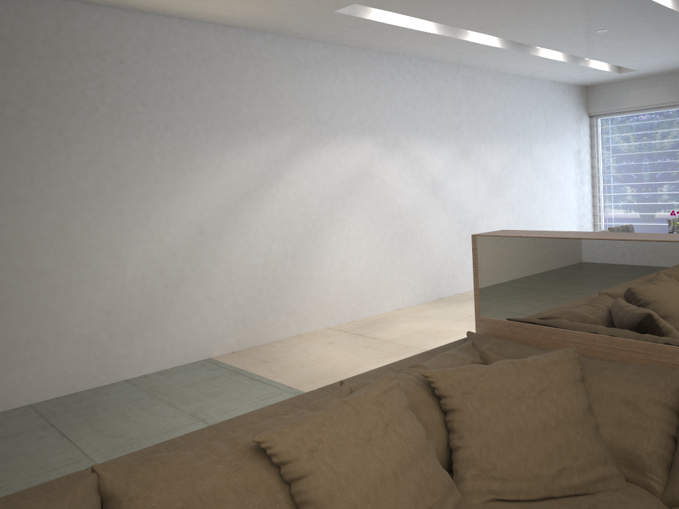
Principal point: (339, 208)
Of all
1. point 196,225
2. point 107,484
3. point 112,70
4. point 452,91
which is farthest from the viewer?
point 452,91

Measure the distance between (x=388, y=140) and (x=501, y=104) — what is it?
2048 mm

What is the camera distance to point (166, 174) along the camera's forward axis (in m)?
4.16

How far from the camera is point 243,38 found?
15.1 feet

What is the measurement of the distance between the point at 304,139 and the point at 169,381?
7.29 feet

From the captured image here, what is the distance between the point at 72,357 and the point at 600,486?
3.26 metres

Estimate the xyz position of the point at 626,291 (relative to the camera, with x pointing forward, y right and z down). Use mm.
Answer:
(1870, 917, 265)

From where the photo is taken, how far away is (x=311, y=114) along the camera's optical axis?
16.6ft

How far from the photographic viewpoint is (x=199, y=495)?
1.19 metres

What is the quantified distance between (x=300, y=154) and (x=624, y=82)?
5398mm

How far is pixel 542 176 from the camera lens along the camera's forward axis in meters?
7.61

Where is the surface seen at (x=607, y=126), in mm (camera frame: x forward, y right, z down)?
(8425, 3845, -1181)

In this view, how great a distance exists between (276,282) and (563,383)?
3370 millimetres

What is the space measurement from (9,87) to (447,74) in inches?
168

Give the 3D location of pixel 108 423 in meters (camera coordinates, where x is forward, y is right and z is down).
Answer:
(3.20, -1.26, 1.17)

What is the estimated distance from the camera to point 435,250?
6.14m

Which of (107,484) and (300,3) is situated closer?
(107,484)

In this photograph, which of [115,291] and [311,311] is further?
[311,311]

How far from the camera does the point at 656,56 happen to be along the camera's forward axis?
21.4 ft

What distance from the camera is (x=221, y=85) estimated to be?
4.46 meters

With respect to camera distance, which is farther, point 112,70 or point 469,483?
point 112,70

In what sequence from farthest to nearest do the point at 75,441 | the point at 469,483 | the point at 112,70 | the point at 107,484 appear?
the point at 112,70, the point at 75,441, the point at 469,483, the point at 107,484

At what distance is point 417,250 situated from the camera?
19.5ft
